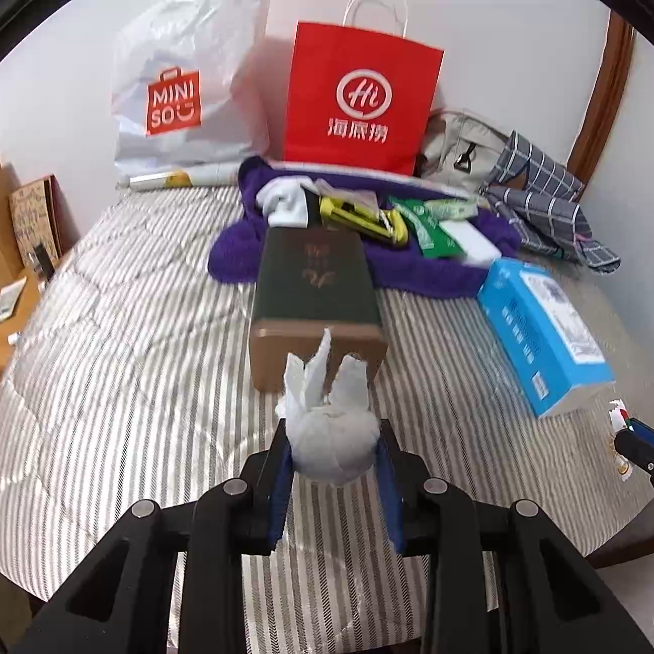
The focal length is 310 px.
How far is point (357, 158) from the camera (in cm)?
44.3
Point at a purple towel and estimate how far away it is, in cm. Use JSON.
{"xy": [236, 250], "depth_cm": 25.4}
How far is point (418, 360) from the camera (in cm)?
25.3
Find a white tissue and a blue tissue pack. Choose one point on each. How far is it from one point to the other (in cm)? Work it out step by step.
White tissue: pixel (334, 436), depth ≈ 10.0 cm
Blue tissue pack: pixel (558, 359), depth ≈ 20.5 cm
Difference in the image plane ≈ 18.4 cm
Depth difference = 20.5 - 10.0 = 10.5 cm
Total distance = sqrt(difference in the image plane^2 + depth difference^2) = sqrt(18.4^2 + 10.5^2) = 21.2 cm
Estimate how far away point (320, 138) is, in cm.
41.2
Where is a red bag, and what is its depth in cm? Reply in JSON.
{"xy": [362, 89], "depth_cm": 34.6}
